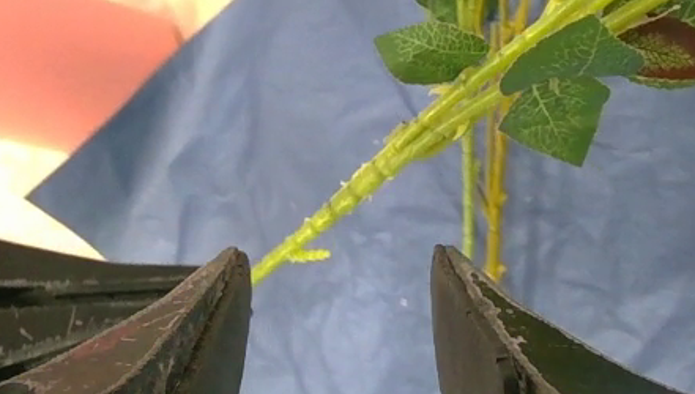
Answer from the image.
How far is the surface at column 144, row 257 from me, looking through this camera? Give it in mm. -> Seen from the camera, the surface at column 144, row 257 lies at a depth of 514 mm.
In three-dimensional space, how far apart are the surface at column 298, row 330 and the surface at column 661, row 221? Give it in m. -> The Euclidean distance from the surface at column 298, row 330 to the surface at column 661, row 221 measures 0.216 m.
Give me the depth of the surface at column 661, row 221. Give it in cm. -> The surface at column 661, row 221 appears at a camera distance of 28.3 cm.
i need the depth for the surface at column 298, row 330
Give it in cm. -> In this image, the depth of the surface at column 298, row 330 is roughly 41.1 cm.
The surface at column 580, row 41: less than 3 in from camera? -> Nope.
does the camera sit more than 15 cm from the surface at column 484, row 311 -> Nope.
